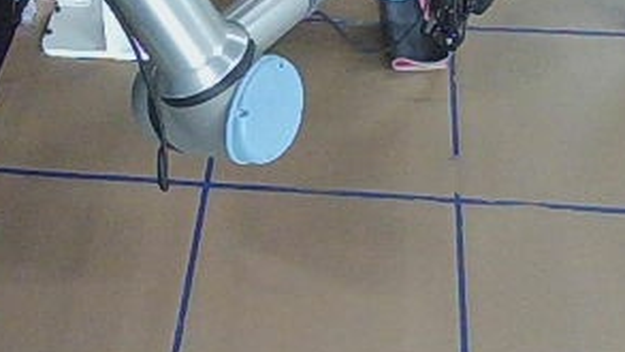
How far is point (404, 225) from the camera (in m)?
1.21
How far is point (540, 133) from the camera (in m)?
1.32
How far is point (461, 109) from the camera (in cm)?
135.3
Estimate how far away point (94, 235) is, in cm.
119.9
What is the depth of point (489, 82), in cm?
139.1
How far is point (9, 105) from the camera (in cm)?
135.1
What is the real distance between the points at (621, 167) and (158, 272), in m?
0.76
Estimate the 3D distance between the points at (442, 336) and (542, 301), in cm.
16.0
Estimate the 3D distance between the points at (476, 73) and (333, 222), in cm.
41.3
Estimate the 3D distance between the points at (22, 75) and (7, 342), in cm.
52.3
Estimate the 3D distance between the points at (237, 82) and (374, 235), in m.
0.47
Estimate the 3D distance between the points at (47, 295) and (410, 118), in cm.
65.0
